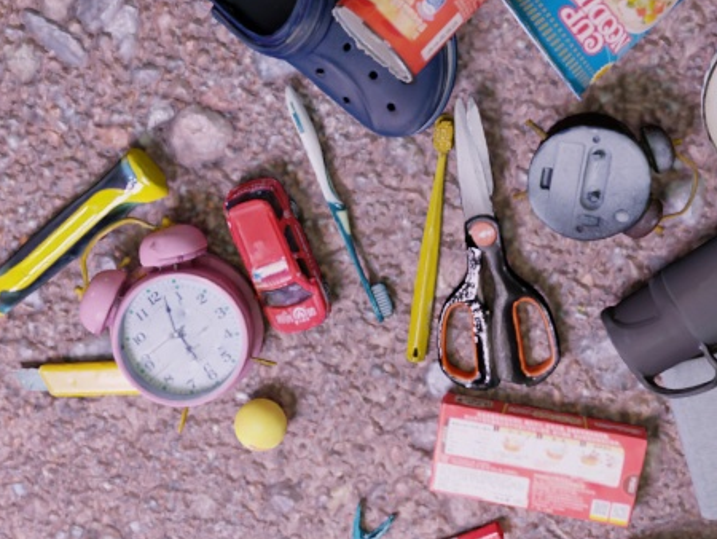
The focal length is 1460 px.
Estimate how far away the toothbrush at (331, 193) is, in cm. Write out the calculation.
Edge pixels: (286, 90), (388, 317)
Real size across the line of sight ≈ 18.1 cm
Apparent size = √((388 − 286)² + (317 − 90)²) = 249 px
Depth = focal length × real size / apparent size = 1460 × 18.1 / 249 = 106.1 cm
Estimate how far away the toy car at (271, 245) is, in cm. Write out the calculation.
Edge pixels: (246, 180), (306, 330)
Real size across the line of sight ≈ 11.9 cm
Apparent size = √((306 − 246)² + (330 − 180)²) = 162 px
Depth = focal length × real size / apparent size = 1460 × 11.9 / 162 = 107.2 cm
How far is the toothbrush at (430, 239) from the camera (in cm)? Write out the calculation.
Edge pixels: (447, 116), (414, 364)
Real size across the line of sight ≈ 18.2 cm
Apparent size = √((447 − 414)² + (364 − 116)²) = 250 px
Depth = focal length × real size / apparent size = 1460 × 18.2 / 250 = 106.3 cm
